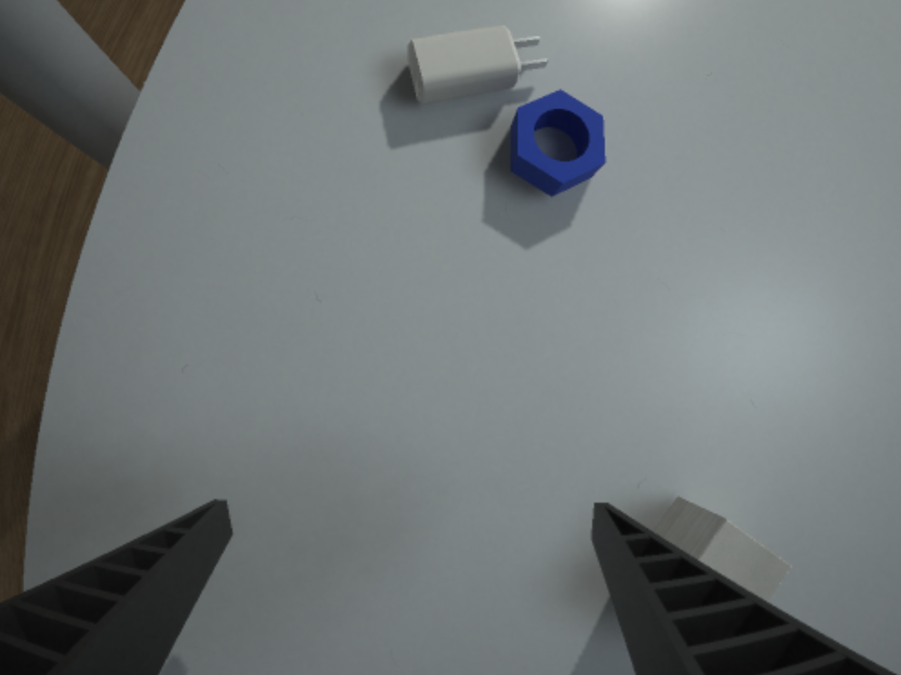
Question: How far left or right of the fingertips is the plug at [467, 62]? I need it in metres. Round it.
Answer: Roughly 0.02 meters to the right.

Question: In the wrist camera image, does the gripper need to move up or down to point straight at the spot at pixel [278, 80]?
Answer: Go up to aim at the spot at pixel [278, 80].

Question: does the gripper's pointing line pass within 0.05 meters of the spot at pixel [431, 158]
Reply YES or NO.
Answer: NO

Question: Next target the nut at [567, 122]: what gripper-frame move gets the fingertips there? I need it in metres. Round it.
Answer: The fingertips need to go 0.06 meters to the right, 0.13 meters up and 0.11 meters forward.

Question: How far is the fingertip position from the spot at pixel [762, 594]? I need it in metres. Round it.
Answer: It measures 0.16 meters.

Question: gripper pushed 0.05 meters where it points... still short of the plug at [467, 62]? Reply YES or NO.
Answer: YES

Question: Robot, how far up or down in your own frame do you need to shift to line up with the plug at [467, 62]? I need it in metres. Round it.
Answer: The plug at [467, 62] is 0.16 meters up.

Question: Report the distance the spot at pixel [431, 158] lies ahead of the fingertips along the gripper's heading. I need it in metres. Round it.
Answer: Approx. 0.11 meters.

